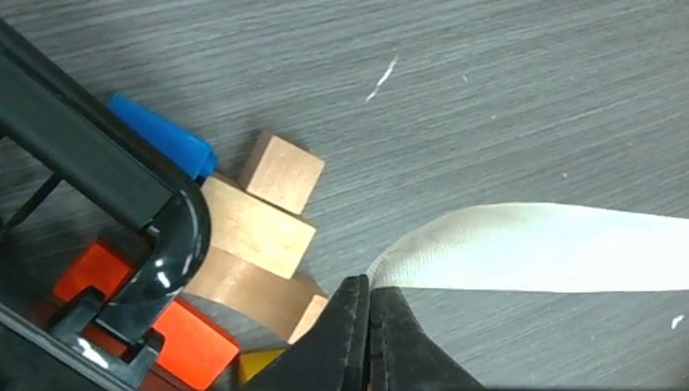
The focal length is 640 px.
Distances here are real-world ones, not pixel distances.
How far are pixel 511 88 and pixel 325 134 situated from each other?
9.7 cm

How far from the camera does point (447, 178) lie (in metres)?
0.308

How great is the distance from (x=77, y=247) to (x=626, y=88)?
279 mm

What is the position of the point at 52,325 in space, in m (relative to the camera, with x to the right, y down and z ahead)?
(-0.098, 0.044, 0.217)

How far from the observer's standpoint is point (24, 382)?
0.703 ft

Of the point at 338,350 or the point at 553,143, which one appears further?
the point at 553,143

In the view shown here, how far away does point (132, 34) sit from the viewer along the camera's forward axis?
0.831 feet

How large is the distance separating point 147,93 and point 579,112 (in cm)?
21.1

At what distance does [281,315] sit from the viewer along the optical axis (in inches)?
10.78

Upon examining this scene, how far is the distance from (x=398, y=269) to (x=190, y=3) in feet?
0.535

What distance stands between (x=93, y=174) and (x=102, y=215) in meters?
0.052

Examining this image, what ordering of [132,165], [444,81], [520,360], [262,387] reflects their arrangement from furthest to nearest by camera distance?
[520,360], [444,81], [132,165], [262,387]

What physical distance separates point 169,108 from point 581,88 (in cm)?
20.3

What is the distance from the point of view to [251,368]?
11.06 inches

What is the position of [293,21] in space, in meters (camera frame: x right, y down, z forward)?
(-0.021, -0.073, 0.271)

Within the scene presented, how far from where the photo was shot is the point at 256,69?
271 mm

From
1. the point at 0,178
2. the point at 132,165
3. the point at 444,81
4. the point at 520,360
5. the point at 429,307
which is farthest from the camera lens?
the point at 520,360

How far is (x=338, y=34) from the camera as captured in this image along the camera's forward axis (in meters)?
0.278

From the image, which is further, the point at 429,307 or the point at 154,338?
the point at 429,307

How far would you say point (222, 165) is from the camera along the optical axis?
0.273 meters

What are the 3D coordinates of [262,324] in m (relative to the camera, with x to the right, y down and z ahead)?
(-0.035, 0.056, 0.277)

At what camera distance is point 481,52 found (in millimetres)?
301

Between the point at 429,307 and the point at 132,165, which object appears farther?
the point at 429,307
